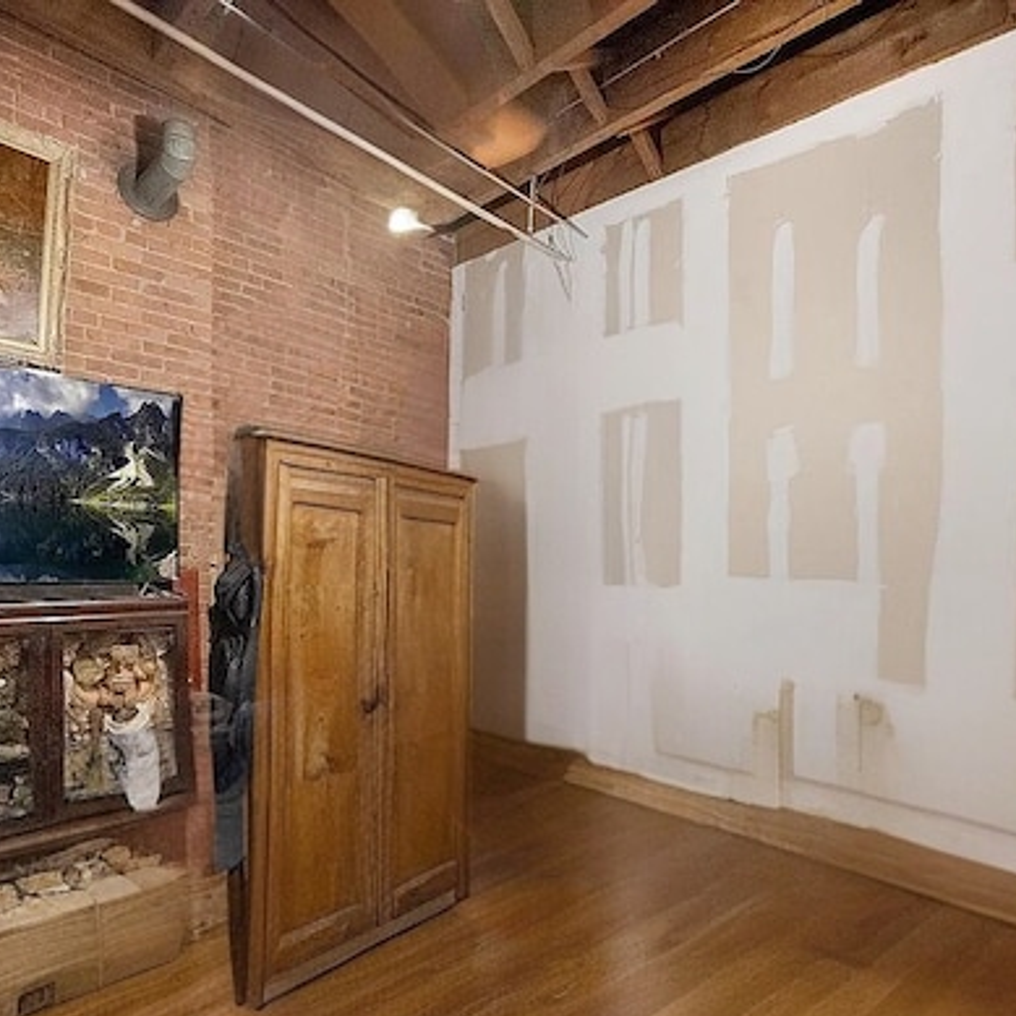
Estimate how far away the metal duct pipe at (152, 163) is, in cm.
215.8
